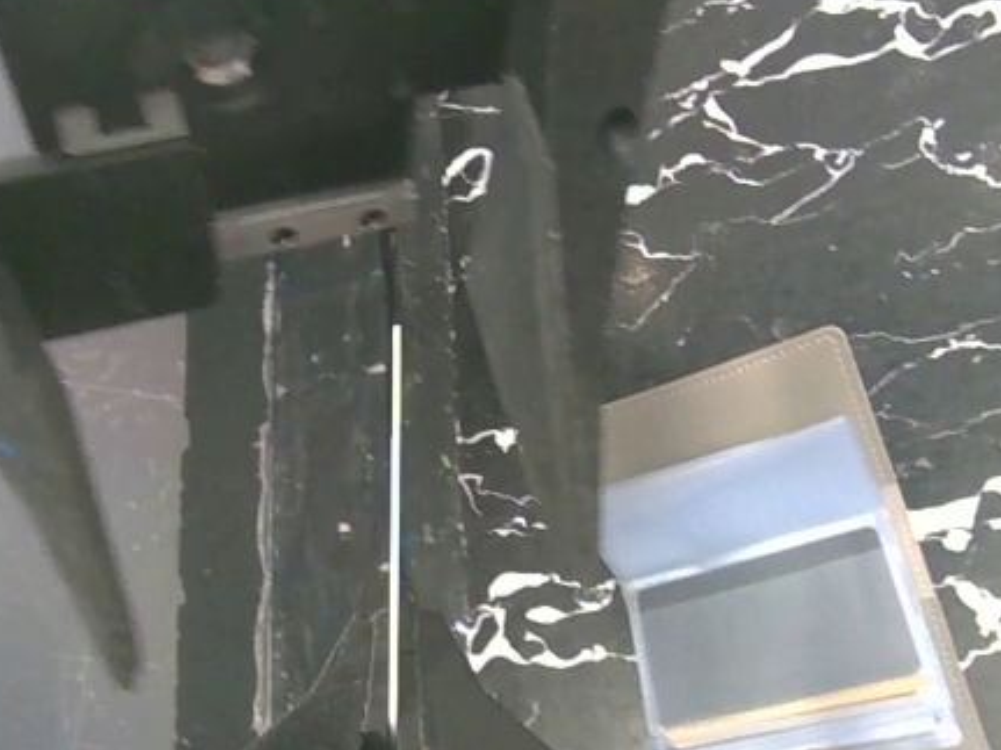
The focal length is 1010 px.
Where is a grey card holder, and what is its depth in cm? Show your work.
Pixel: (797, 662)
Opposite edges: (637, 640), (916, 544)
Apparent span = √((916 - 637)² + (640 - 544)²) = 295 px
Physical span ≈ 10.2 cm
Depth = focal length × physical span / apparent span = 1010 × 10.2 / 295 = 34.9 cm
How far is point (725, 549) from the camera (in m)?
0.374
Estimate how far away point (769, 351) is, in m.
0.384
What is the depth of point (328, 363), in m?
0.492
